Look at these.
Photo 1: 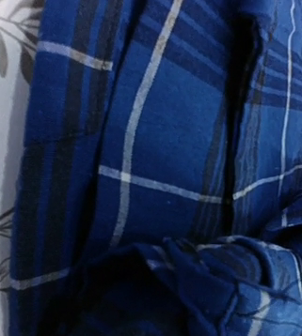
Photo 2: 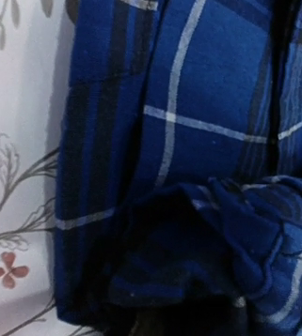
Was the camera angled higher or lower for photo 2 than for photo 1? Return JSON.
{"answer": "lower"}

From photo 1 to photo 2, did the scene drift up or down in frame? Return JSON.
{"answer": "up"}

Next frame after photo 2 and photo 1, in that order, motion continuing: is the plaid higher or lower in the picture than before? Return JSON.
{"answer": "lower"}

